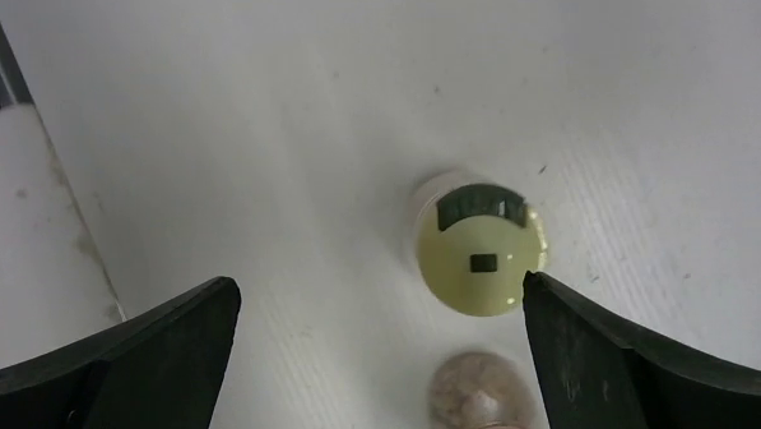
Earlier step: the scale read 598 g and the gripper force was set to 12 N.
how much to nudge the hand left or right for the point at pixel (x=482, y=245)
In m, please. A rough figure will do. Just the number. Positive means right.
0.03
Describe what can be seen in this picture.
Two dark gripper fingers reach over a worn whitish surface, where a round container with a pale yellow top and dark markings stands near a second, partly visible rounded object.
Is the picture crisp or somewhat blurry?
Somewhat blurry
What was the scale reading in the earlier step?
598 g
